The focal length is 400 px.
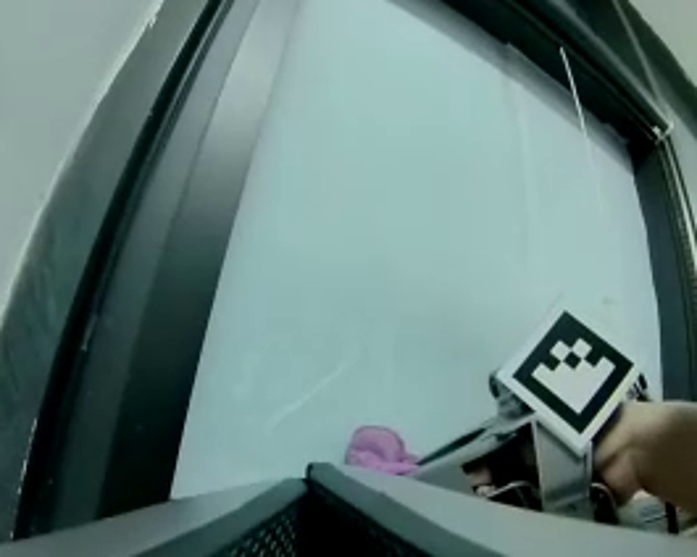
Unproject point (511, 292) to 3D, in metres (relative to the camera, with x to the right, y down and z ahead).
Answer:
(0.194, 0.017, 0.461)

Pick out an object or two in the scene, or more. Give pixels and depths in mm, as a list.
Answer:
- cloth [377, 450]: 290 mm

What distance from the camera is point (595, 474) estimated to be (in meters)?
0.211

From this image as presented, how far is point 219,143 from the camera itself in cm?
23.0

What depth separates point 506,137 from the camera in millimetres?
547

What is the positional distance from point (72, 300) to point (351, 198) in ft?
0.881

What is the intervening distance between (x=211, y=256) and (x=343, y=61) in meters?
0.330

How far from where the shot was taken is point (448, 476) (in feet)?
0.737

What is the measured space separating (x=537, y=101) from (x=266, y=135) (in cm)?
52.8

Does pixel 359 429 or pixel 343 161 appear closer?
pixel 359 429

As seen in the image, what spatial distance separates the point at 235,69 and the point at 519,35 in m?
0.596

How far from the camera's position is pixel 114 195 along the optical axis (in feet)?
0.598

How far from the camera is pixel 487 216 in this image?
18.67 inches

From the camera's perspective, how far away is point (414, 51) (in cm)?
49.9

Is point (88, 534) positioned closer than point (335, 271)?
Yes

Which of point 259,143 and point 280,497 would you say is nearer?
point 280,497

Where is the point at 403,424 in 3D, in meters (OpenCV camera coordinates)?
(0.050, 0.130, 0.341)

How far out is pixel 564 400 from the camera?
7.94 inches
